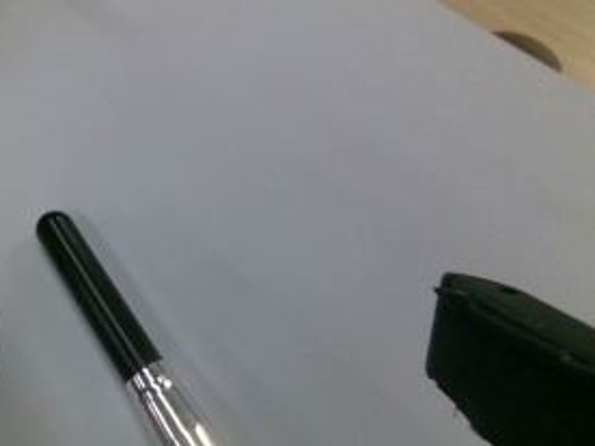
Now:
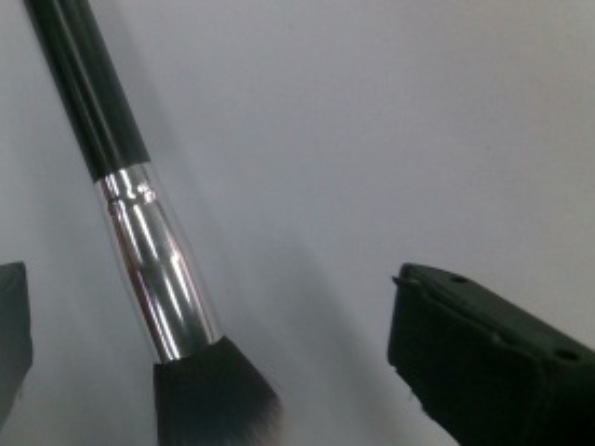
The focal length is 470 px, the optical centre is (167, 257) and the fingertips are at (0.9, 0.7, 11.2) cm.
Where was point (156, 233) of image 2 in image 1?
[179, 411]
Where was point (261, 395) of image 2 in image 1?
out of view
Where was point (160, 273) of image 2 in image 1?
[189, 443]
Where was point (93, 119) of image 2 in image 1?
[117, 336]
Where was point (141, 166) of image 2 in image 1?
[157, 364]
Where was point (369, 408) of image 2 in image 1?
out of view
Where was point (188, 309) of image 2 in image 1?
out of view
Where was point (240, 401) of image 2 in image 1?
out of view
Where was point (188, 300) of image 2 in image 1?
out of view
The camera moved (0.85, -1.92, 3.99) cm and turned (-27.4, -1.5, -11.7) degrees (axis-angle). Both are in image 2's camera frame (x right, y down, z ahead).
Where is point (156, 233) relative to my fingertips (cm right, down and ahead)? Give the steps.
In image 1: (179, 411)
Lens distortion: small
Without the rotation = (179, 411) rotated by (27.4, 1.5, 11.7) degrees = (183, 182)
Shift in y = 182 - 233 = -51 px
Pixels from centre = 182 - 257 = -75 px
Depth = (focal length * move down - pixels from centre * move ahead) / shift = (470 * (-1.92) - (-75) * 3.99) / (-51) = (-902.4 - (-299.25)) / (-51) = -603.15 / (-51) = 11.8 cm
Right of the camera = (x - centre x) * depth / focal length = (156 - 167) * 11.8 / 470 = -0.3 cm
Down from the camera = (y - centre y) * depth / focal length = (233 - 257) * 11.8 / 470 = -0.6 cm
Offset = (right, down, depth) - fingertips = (-0.3, -0.6, 11.8) - (0.9, 0.7, 11.2) = (-1.2, -1.3, 0.6) cm
Between the fingers? maybe
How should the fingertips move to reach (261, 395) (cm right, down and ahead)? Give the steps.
In image 1: out of view, so can't triangulate
Depth: about 12.2 cm
Right of the camera = (x - centre x) * depth / focal length = (261 - 167) * 12.2 / 470 = 2.4 cm
Down from the camera = (y - centre y) * depth / focal length = (395 - 257) * 12.2 / 470 = 3.6 cm
Offset = (right, down, depth) - fingertips = (2.4, 3.6, 12.2) - (0.9, 0.7, 11.2) = (1.5, 2.9, 1.0) cm
Between the fingers? no
